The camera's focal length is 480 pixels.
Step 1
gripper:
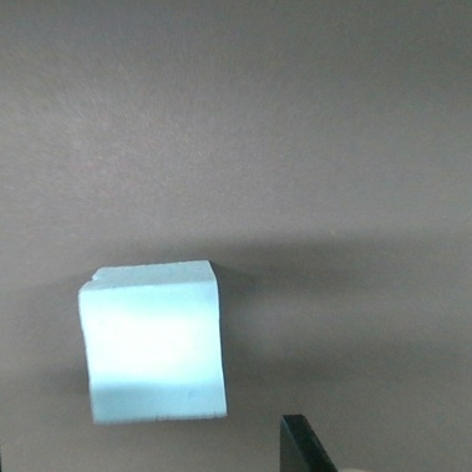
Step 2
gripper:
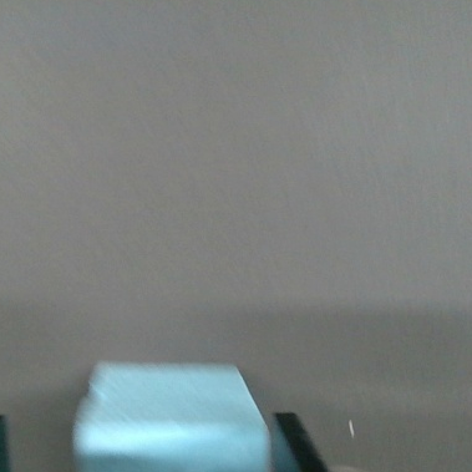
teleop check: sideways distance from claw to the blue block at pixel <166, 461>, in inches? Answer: Right: 0.3 inches.
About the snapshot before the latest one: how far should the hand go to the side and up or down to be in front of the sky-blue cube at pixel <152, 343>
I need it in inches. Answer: Right: 0.1 inches, up: 1.0 inches.
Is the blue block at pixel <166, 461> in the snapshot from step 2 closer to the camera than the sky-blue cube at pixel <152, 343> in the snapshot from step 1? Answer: Yep.
